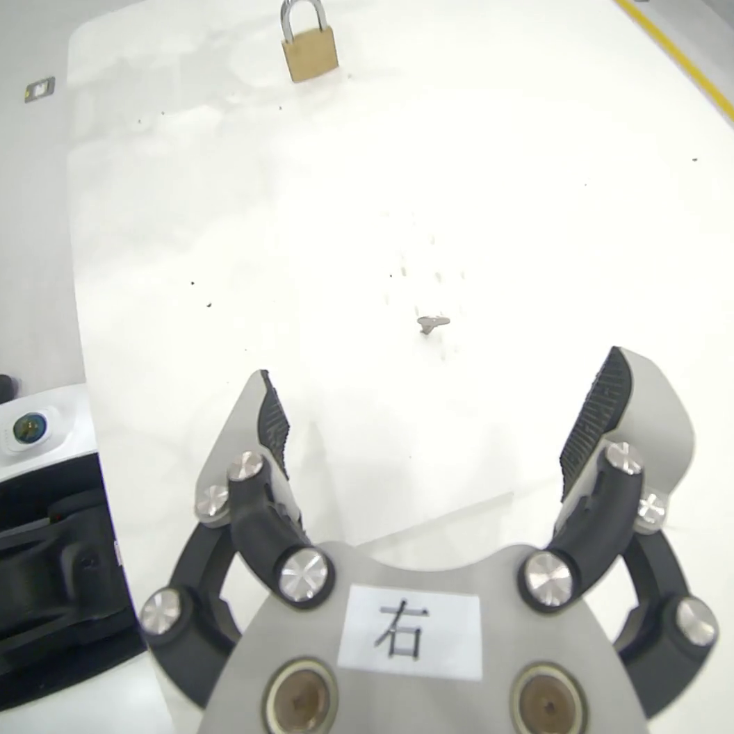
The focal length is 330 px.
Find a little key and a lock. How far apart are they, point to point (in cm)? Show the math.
Little key: at (432, 322), depth ~ 22.6 cm
Lock: at (307, 53), depth ~ 28.4 cm
Difference in the image plane ~ 26.2 cm
Depth difference = 28.4 - 22.6 = 5.8 cm
Straight-line distance = sqrt(difference in the image plane**2 + depth difference**2) = sqrt(26.2**2 + 5.8**2) = 26.8 cm
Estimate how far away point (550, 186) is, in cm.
27.1
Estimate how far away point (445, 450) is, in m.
0.203
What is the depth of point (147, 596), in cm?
17.2
